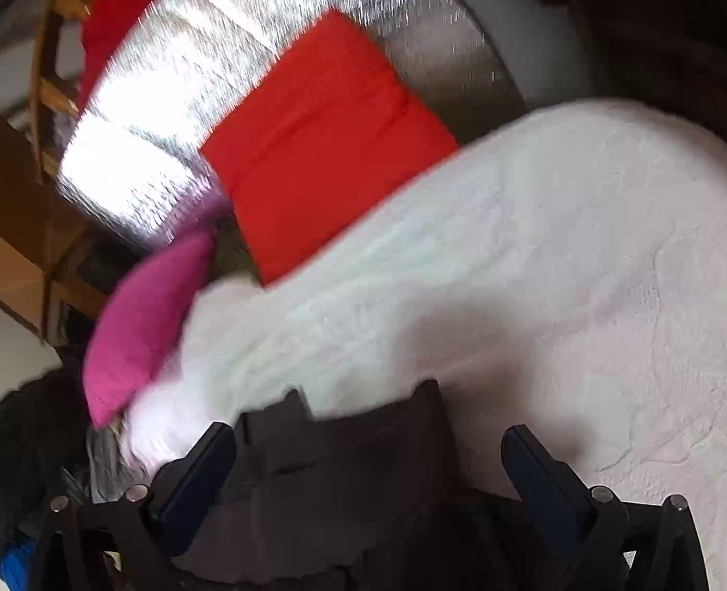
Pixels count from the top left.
Question: Tell me the distance from the viewpoint to point (89,312). I need it in centimetres.
Answer: 65.7 cm.

Question: Tell me the distance from the viewpoint to point (581,315). I need it in centimetres.
Answer: 16.8 cm.

Question: Tell me the distance from the viewpoint to point (219,143). I need it in centimetres.
Answer: 56.9 cm.

Question: Tell me the distance from the viewpoint to point (520,458). I need it in centimetres.
Answer: 8.9 cm.

